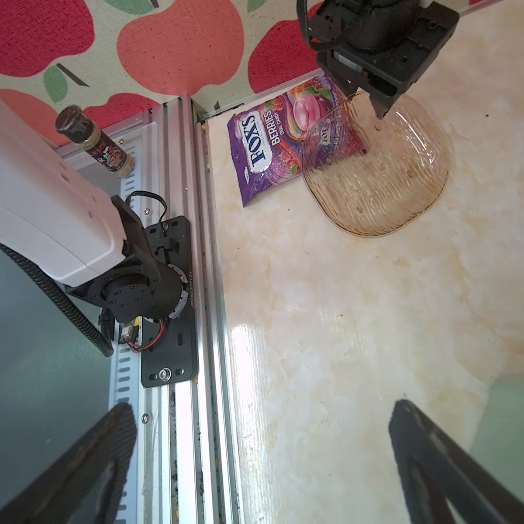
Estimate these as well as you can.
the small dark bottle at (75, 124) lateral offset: left: 0.239 m
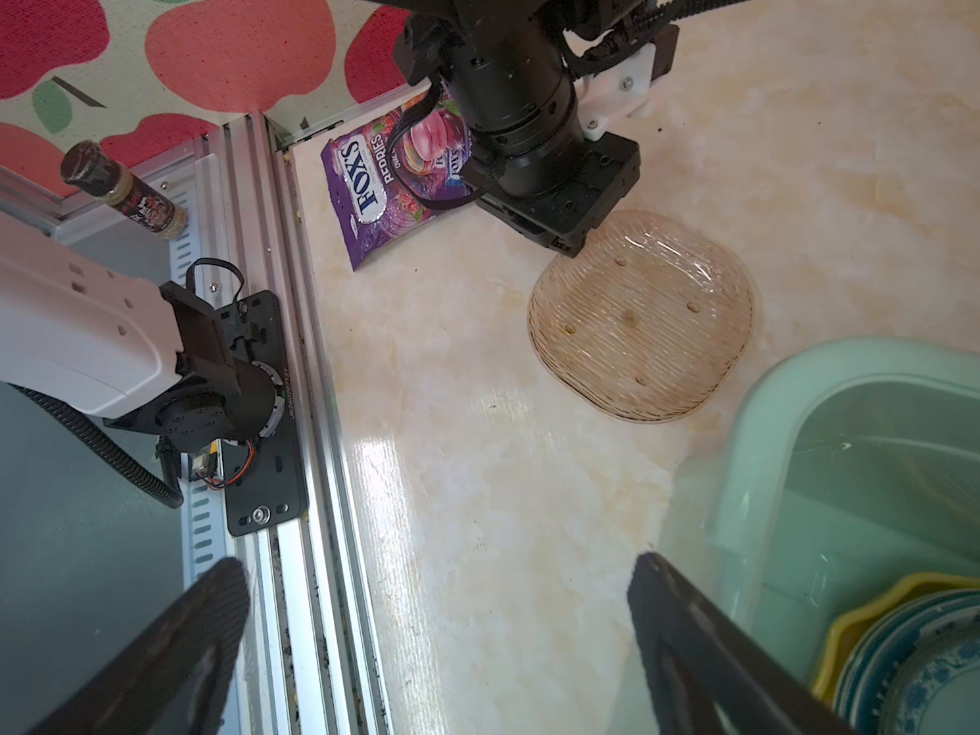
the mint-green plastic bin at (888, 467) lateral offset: right: 0.204 m
